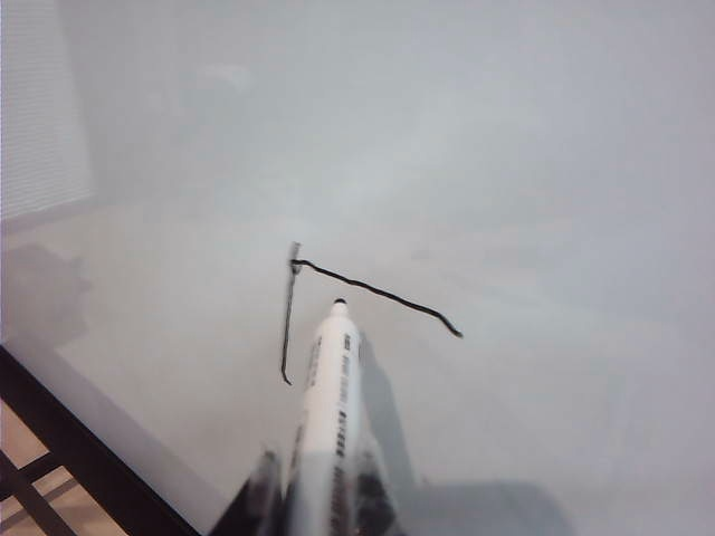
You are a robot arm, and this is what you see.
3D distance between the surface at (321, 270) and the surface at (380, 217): 4.4 centimetres
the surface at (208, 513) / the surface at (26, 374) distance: 34.2 centimetres
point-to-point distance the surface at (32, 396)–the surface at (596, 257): 61.9 centimetres
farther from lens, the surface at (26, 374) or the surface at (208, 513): the surface at (26, 374)
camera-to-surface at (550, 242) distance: 15.5 centimetres
